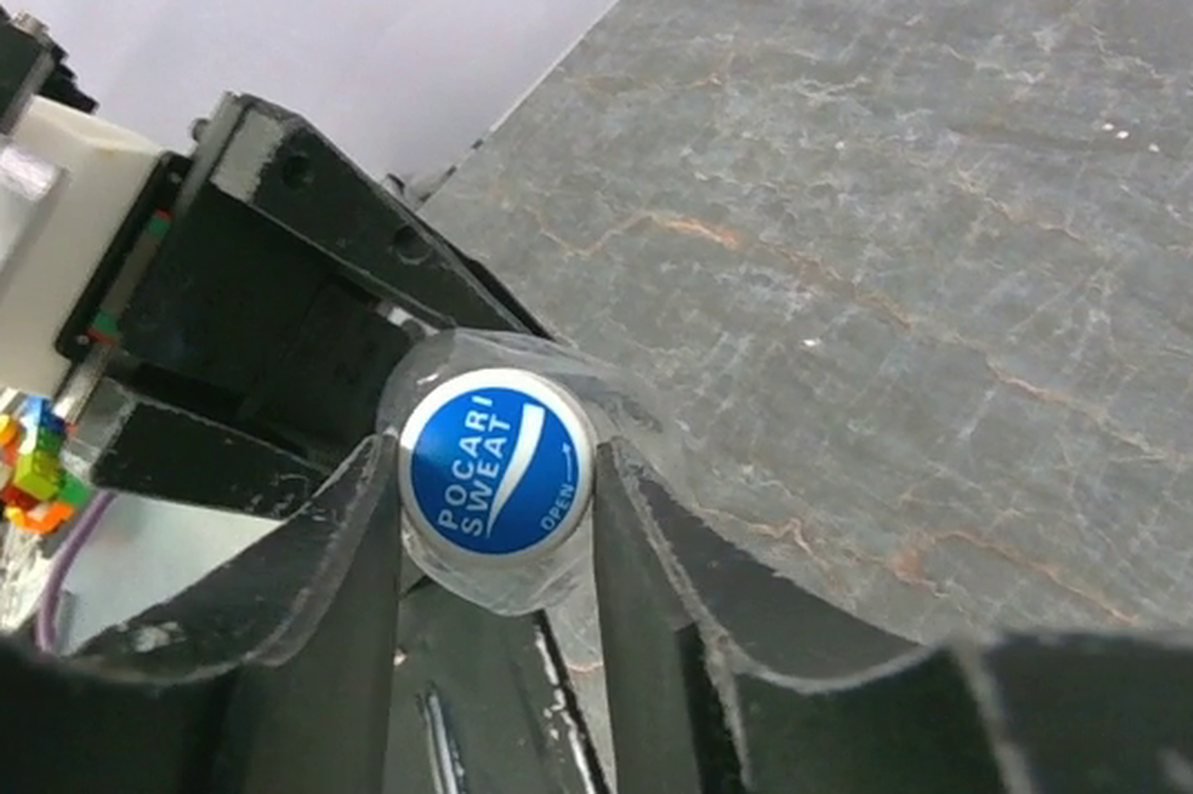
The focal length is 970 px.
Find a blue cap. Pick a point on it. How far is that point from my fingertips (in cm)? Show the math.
Where the fingertips would meet: at (499, 454), depth ≈ 15.0 cm
Blue cap: at (497, 432), depth ≈ 13.6 cm
Ahead = object depth - fingertip depth = 13.6 - 15.0 = -1.4 cm
Right of the fingertips ≈ 0.0 cm
Down from the fingertips ≈ -0.4 cm
Total distance = √(ahead² + right² + down²) = √((-1.4)² + 0.0² + (-0.4)²) = 1.5 cm
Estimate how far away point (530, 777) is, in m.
0.375
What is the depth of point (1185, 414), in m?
0.279
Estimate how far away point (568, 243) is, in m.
0.555
